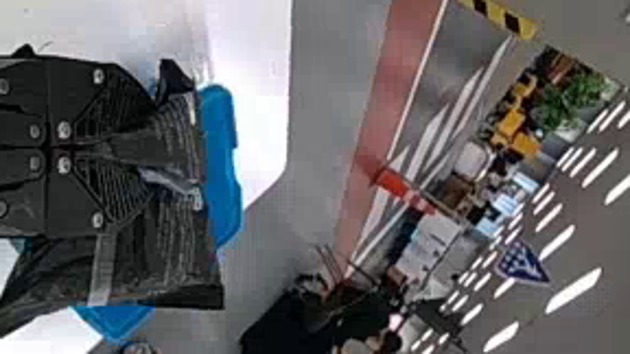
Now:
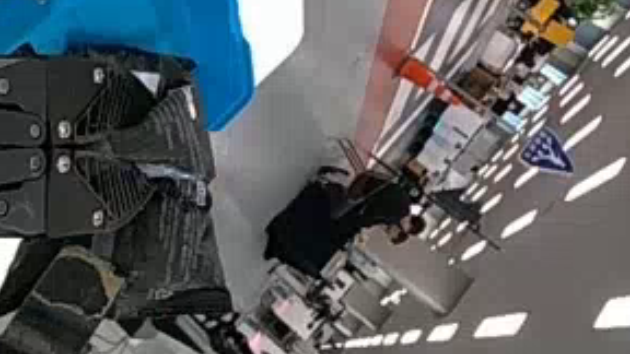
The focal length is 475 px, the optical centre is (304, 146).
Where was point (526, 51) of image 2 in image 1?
[497, 161]
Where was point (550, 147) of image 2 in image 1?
[525, 258]
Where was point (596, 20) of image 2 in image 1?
[560, 132]
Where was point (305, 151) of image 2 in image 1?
[283, 261]
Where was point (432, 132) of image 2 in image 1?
[409, 239]
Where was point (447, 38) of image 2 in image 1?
[421, 150]
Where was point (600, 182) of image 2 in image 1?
[576, 295]
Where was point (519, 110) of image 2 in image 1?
[495, 217]
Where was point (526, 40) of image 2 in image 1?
[496, 151]
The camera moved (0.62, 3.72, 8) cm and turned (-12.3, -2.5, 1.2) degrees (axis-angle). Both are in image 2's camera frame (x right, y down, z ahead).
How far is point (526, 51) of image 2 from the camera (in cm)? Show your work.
Same point in image 1: (497, 161)
Lens distortion: small
With the camera's turn undone = (497, 161) rotated by (12.3, 2.5, -1.2) degrees = (525, 53)
Parallax in y = 53 − 51 = 2 px, too small to triangulate
Depth ≈ 961.0 cm
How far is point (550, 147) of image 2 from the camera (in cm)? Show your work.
Same point in image 1: (525, 258)
Lens distortion: small
With the camera's turn undone = (525, 258) rotated by (12.3, 2.5, -1.2) degrees = (546, 150)
Parallax in x = 546 − 550 = -4 px, too small to triangulate
Depth ≈ 452.0 cm
